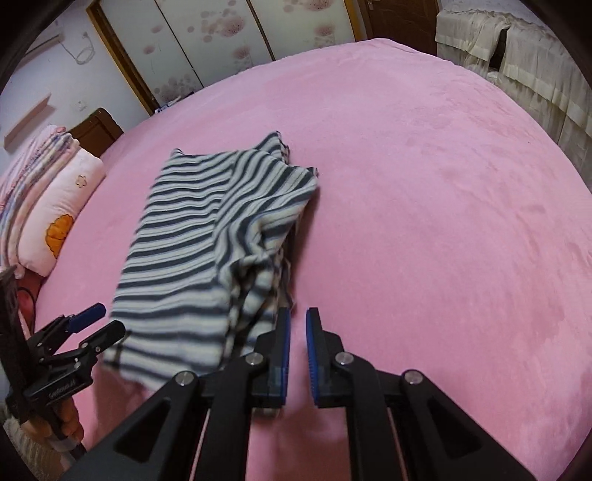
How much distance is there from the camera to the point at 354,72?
40.2 centimetres

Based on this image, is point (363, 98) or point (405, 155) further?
point (363, 98)

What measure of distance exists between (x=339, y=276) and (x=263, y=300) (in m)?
0.056

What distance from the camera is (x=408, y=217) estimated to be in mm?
164

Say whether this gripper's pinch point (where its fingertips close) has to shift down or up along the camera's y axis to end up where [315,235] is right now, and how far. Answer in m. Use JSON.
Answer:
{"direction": "up", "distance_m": 0.053}

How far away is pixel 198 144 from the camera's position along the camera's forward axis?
1.313 ft

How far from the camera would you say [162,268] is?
0.209 m

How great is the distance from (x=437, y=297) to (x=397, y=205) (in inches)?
3.29

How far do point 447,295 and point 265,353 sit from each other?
12.2 centimetres

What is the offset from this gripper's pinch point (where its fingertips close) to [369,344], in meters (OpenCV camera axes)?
(0.045, 0.020, 0.001)

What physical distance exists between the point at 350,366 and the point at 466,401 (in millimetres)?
105

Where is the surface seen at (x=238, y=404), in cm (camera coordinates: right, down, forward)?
(-1.7, 4.3, 5.3)

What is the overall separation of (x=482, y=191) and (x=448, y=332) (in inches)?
5.22

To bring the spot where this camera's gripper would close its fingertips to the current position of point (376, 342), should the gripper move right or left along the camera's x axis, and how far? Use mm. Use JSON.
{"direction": "right", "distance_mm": 49}

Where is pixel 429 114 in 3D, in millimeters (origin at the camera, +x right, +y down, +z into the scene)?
(181, -192, 227)

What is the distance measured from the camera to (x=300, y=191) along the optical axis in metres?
0.195

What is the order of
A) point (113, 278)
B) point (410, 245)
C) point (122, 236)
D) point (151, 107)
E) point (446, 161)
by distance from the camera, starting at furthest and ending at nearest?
1. point (151, 107)
2. point (122, 236)
3. point (113, 278)
4. point (446, 161)
5. point (410, 245)

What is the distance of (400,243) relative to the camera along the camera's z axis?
0.156 m

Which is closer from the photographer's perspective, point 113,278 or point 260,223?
point 260,223

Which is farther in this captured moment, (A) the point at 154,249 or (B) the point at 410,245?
(A) the point at 154,249

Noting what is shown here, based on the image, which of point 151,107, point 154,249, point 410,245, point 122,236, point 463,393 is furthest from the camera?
point 151,107

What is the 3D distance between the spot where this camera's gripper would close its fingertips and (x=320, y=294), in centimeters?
3.4

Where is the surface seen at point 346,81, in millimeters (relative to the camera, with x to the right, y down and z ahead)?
(105, -372, 372)

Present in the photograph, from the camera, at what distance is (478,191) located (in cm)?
15.0

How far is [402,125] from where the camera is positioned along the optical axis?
229mm

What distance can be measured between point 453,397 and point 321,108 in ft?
1.300

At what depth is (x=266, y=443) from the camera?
110 mm
